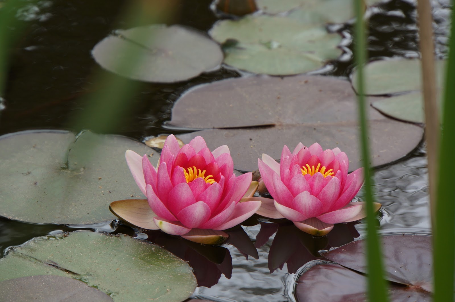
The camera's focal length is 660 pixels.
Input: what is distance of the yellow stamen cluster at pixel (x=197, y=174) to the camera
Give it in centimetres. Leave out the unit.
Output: 52.9
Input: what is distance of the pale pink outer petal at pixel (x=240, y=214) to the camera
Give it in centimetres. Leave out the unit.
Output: 52.9
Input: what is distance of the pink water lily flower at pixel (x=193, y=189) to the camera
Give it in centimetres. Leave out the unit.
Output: 50.1
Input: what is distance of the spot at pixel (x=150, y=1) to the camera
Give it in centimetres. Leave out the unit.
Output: 28.0
